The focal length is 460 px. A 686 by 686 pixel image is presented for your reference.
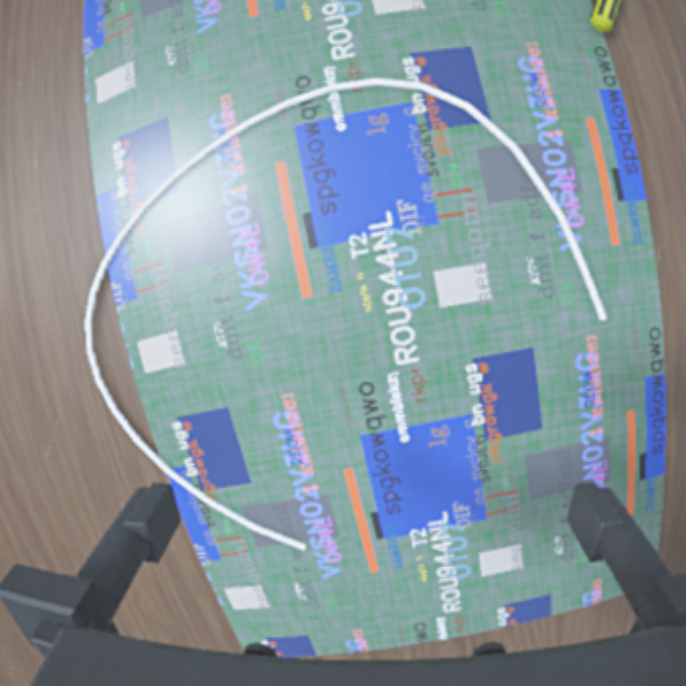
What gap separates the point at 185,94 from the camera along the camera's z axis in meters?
0.217

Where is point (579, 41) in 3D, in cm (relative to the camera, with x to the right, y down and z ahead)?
(12.3, -17.1, 19.3)

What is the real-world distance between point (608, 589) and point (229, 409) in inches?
10.55

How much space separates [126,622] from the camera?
278mm

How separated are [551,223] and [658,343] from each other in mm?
92

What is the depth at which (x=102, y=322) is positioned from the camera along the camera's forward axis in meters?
0.243

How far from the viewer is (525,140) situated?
0.206 m

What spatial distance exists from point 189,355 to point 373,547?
0.490ft

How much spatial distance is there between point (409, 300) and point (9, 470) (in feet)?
0.991

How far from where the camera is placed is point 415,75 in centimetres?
20.6

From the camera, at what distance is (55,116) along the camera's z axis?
0.227m

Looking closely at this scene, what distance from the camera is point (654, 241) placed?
20.8 centimetres

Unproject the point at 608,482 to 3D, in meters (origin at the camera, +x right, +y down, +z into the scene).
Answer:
(0.154, 0.079, 0.227)

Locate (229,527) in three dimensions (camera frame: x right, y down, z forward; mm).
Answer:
(-69, 107, 252)

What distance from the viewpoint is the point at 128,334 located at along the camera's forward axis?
0.787ft

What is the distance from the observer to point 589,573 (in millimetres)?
237
